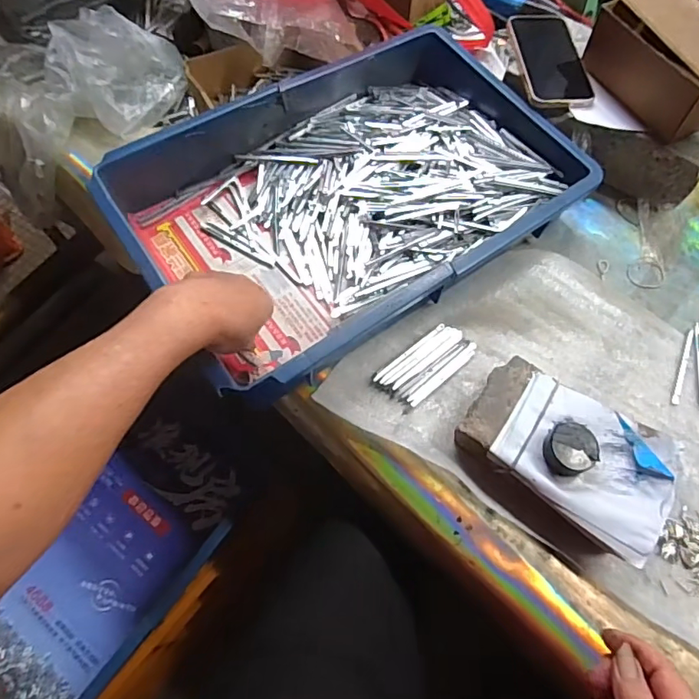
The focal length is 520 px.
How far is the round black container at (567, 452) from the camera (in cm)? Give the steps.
Endpoints: (542, 448), (600, 448)
True size ≈ 4.7 cm
Apparent size = 600 - 542 = 58 px
Distance from the camera = focal length * true size / apparent size = 520 * 4.7 / 58 = 42.1 cm
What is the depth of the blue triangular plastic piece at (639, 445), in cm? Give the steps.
Endpoints: (616, 415), (673, 481)
True size ≈ 7.2 cm
Apparent size = sqrt((673 - 616)^2 + (481 - 415)^2) = 87 px
Distance from the camera = focal length * true size / apparent size = 520 * 7.2 / 87 = 43.0 cm
